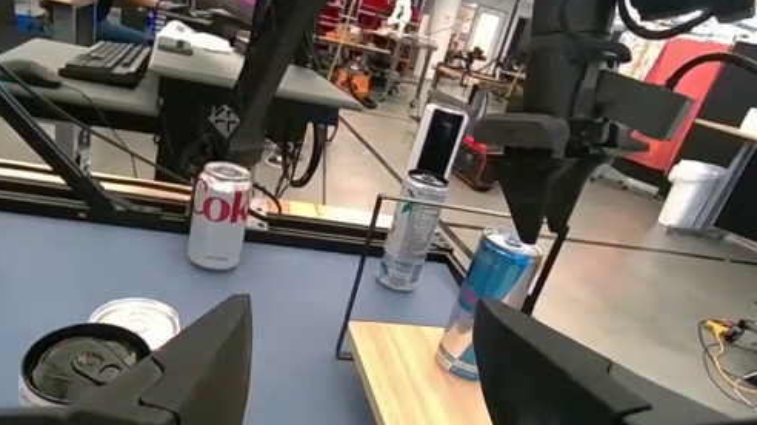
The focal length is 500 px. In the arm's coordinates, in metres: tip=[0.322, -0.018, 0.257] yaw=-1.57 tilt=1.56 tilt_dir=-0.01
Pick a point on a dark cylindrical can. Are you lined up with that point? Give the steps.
Dark cylindrical can: at (83, 354)
Going straight down, the gripper lands: below the picture
Offset right in the picture ~ -0.104 m
Offset up in the picture ~ 0.103 m
Picture right, in the arm's axes = (cos(yaw), sin(yaw)) = (cos(-1.57), sin(-1.57)) = (0.001, -1.000)
Picture up, in the arm's axes = (-sin(yaw), cos(yaw)) = (1.000, 0.001)
Move = offset right * picture right + offset up * picture up = -0.104 * (0.001, -1.000) + 0.103 * (1.000, 0.001) = (0.103, 0.104) m
New position = tip + move = (0.322, -0.018) + (0.103, 0.104) = (0.425, 0.086) m
Distance to move = sqrt(0.103**2 + 0.104**2) = 0.146 m
Lined up (within 0.02 m)? 0.146 >= 0.02, so no
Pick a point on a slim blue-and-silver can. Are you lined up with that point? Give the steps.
Slim blue-and-silver can: at (506, 259)
Going straight down, the gripper lands: below the picture
Offset right in the picture ~ 0.163 m
Offset up in the picture ~ 0.286 m
Picture right, in the arm's axes = (cos(yaw), sin(yaw)) = (cos(-1.57), sin(-1.57)) = (0.001, -1.000)
Picture up, in the arm's axes = (-sin(yaw), cos(yaw)) = (1.000, 0.001)
Move = offset right * picture right + offset up * picture up = 0.163 * (0.001, -1.000) + 0.286 * (1.000, 0.001) = (0.286, -0.163) m
New position = tip + move = (0.322, -0.018) + (0.286, -0.163) = (0.608, -0.181) m
Distance to move = sqrt(0.286**2 + (-0.163)**2) = 0.329 m
Lined up (within 0.02 m)? 0.329 >= 0.02, so no
